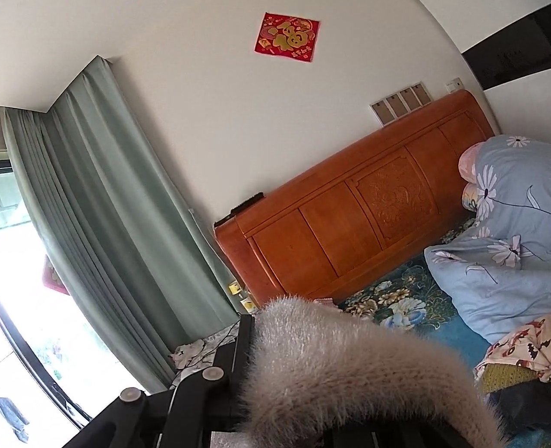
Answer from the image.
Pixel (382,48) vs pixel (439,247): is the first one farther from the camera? yes
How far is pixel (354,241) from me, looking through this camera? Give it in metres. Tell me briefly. Roughly 1.21 m from the viewpoint.
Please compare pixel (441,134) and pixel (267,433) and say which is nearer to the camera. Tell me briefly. Pixel (267,433), by the look of it.
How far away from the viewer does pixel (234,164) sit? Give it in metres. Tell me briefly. About 1.36 m from the camera.
